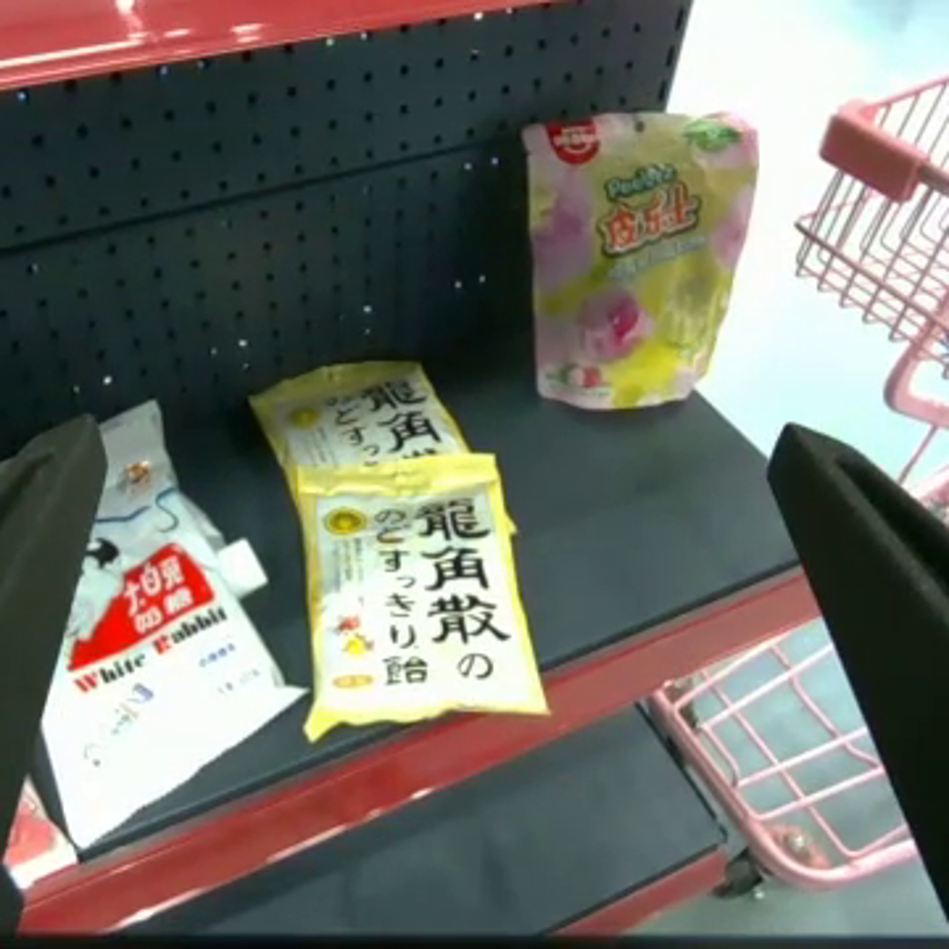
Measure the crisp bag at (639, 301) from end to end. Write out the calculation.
Physical span ~ 20.2 cm
Opposite edges: (639, 114), (639, 404)
Span in pixels = 404 - 114 = 290 px
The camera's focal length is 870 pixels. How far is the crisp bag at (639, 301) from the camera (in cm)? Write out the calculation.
Distance = focal length * physical span / span in pixels = 870 * 20.2 / 290 = 60.6 cm
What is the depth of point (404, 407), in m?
0.630
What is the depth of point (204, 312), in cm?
59.3
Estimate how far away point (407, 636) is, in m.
0.494
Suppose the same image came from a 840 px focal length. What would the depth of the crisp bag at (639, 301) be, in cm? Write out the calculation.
Distance = focal length * physical span / span in pixels = 840 * 20.2 / 290 = 58.5 cm
